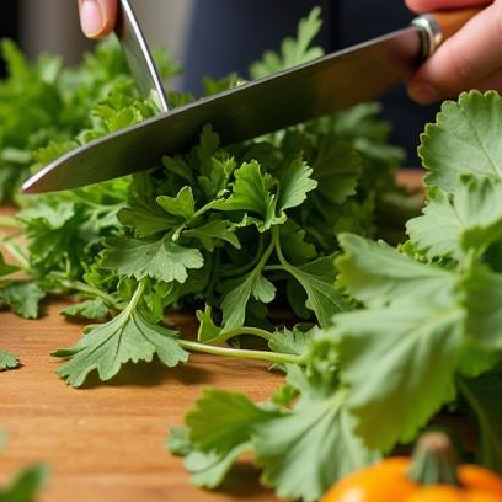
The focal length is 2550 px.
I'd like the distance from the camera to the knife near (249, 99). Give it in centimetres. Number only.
95.2
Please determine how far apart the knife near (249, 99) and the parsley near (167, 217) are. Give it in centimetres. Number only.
5.4
